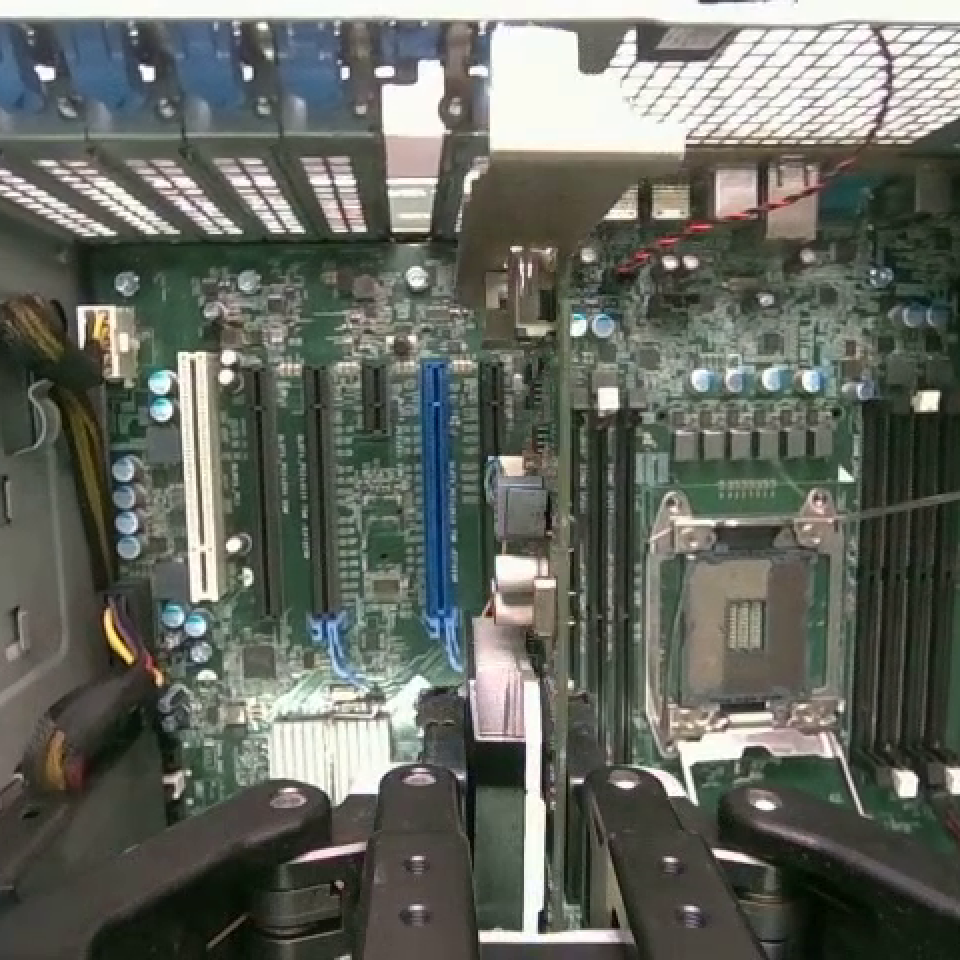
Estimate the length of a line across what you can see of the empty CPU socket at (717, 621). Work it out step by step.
Actual size ≈ 7.8 cm
Opposite edges: (644, 623), (844, 620)
Apparent size = sqrt((844 - 644)^2 + (623 - 620)^2) = 200 px
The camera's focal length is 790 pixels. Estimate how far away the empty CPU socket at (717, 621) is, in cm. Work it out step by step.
Distance from the camera = focal length * actual size / apparent size = 790 * 7.8 / 200 = 30.8 cm
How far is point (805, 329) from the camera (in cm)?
28.6
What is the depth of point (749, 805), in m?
0.10
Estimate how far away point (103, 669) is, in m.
0.28
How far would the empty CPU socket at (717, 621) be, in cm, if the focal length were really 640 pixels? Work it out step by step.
Distance from the camera = focal length * actual size / apparent size = 640 * 7.8 / 200 = 25.0 cm
